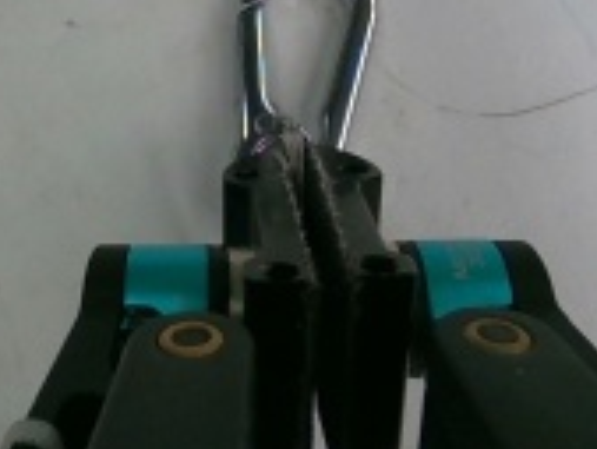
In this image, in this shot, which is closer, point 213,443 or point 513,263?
point 213,443

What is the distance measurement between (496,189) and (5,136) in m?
0.083

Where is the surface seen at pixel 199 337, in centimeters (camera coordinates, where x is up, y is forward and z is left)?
(-1.1, 7.2, 0.9)

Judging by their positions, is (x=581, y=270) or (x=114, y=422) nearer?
(x=114, y=422)

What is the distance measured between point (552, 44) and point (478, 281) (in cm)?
6.8

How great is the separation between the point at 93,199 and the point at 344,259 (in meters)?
0.056

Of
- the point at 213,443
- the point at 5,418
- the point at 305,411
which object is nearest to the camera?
the point at 213,443

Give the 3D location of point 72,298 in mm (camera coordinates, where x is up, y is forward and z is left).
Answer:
(-12, 123, 37)

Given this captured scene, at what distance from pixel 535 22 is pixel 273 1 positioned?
46 mm

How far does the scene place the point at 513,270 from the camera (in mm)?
87

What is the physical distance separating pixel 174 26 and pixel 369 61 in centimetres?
3.4

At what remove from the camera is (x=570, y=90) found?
5.42 inches

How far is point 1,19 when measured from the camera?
12.1cm

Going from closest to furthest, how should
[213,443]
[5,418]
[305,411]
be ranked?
[213,443] < [305,411] < [5,418]

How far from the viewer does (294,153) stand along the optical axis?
0.353ft

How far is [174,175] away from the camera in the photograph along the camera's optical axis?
12.6 cm

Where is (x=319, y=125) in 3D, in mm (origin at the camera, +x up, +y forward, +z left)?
(17, 130, -3)

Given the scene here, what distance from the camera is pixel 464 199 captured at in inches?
5.28

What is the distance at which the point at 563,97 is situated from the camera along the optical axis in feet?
0.451

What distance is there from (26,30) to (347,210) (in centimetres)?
6.7

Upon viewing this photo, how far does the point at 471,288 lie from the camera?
0.085m

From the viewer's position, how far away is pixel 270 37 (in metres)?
0.129
